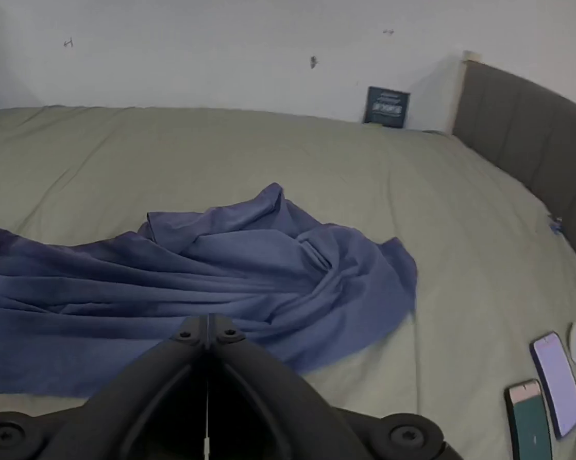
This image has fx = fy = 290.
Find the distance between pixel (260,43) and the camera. Roughly 87.8 centimeters.
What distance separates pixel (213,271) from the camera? Roughly 35.6 centimeters.
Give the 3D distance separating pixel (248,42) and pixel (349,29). Roughly 36.7 centimeters.
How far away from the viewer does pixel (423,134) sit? Roughly 97.4 centimeters.
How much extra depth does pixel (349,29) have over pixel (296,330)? Roughly 55.7 centimeters.
